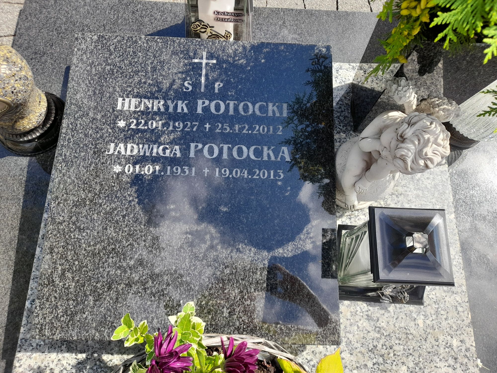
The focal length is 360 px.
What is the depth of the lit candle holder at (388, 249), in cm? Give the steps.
Edge pixels: (338, 255), (450, 255)
Real size ≈ 16.3 cm
Size in the image = 450 - 338 = 112 px
Depth = focal length × real size / size in the image = 360 × 16.3 / 112 = 52.4 cm
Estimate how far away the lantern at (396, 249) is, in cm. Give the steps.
Edge pixels: (338, 255), (450, 255)
Real size ≈ 16.3 cm
Size in the image = 450 - 338 = 112 px
Depth = focal length × real size / size in the image = 360 × 16.3 / 112 = 52.4 cm
